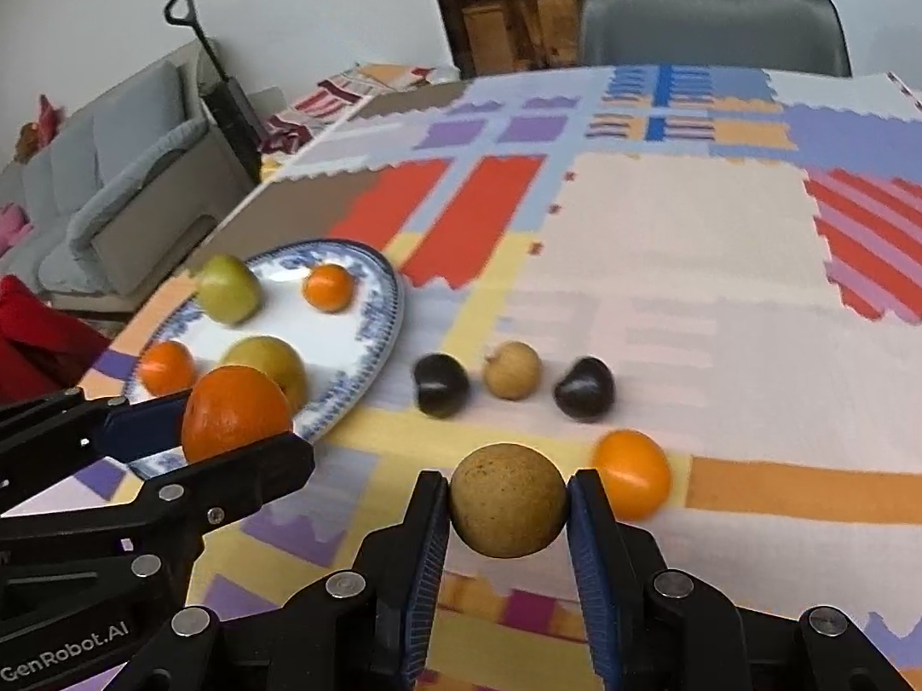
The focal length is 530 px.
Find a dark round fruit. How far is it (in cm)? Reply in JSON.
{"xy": [440, 378], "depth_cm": 24.3}
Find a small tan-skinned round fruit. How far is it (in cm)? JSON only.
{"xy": [510, 505], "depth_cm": 10.6}
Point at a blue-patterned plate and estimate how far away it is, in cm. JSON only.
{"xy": [345, 348], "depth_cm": 29.5}
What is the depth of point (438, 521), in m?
0.103
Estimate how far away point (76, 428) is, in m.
0.127
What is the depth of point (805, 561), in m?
0.168
